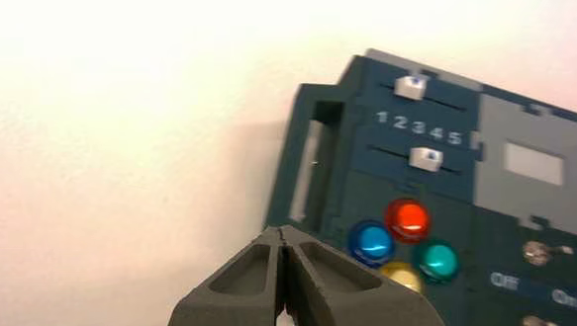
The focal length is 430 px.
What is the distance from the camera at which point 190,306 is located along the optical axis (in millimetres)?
81

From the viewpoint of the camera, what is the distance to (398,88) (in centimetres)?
34.0

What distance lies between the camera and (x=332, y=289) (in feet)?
0.299

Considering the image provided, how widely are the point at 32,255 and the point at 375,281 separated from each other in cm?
32.0

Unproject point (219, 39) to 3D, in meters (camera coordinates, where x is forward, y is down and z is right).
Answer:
(0.428, -0.125, -0.070)

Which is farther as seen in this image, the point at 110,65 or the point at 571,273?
the point at 110,65

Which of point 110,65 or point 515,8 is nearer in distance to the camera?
point 110,65

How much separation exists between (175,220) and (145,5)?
224 mm

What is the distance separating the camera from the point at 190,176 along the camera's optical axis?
373 millimetres

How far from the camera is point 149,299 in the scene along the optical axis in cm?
33.0

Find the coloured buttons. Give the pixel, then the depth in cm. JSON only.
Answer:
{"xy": [408, 219], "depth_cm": 29.9}

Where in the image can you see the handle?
(312,163)

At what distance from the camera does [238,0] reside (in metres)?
0.449

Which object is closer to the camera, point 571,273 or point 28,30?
point 571,273

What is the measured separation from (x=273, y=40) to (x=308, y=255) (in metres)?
0.362

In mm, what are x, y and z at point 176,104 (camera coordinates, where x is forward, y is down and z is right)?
(393, -55, -104)

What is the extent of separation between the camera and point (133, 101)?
0.385m

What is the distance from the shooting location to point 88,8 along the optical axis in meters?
0.407

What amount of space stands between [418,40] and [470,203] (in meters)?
0.229
